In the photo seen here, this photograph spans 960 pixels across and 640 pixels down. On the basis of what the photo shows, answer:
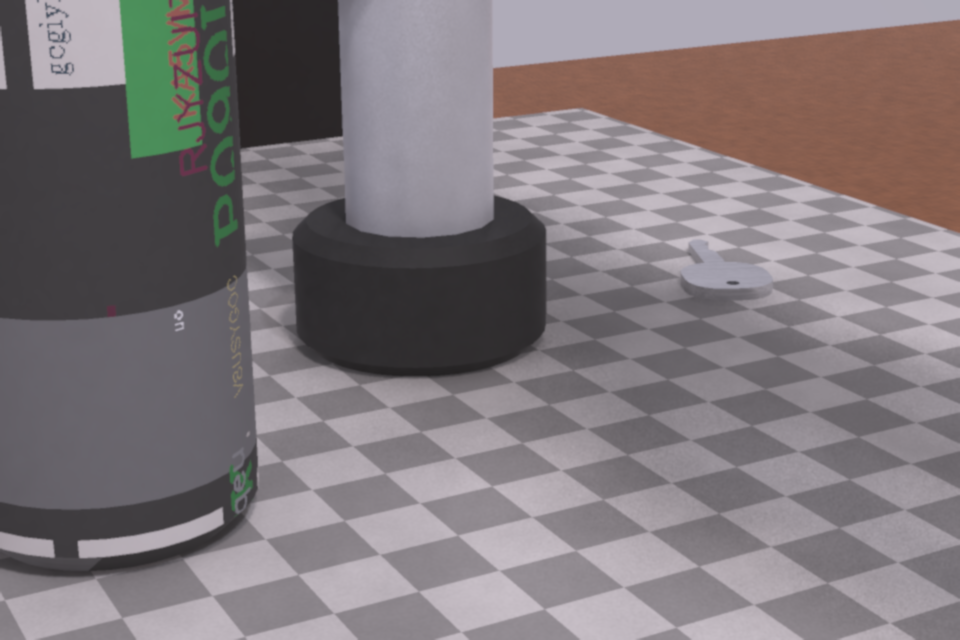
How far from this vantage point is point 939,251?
53.5 cm

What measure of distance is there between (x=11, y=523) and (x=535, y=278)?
0.545 feet

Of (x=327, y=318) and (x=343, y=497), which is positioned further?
(x=327, y=318)

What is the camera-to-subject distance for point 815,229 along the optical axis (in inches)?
22.08

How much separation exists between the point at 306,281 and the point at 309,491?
0.285 feet

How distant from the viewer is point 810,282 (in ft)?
1.66

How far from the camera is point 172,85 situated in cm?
30.1

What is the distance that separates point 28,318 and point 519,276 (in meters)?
0.16

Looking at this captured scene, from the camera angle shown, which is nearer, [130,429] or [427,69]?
[130,429]

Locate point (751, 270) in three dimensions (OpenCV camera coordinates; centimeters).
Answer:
(8.3, -1.5, 50.4)

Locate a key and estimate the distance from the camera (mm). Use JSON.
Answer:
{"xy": [723, 277], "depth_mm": 497}

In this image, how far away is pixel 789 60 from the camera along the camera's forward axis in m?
5.59

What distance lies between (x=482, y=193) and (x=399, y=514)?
11.4 cm

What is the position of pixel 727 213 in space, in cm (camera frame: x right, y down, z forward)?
(8.8, -3.8, 58.1)

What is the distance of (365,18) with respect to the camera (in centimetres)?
41.4

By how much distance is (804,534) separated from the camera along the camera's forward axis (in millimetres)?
341

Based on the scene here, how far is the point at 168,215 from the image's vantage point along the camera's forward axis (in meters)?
0.31

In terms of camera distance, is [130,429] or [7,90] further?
[130,429]
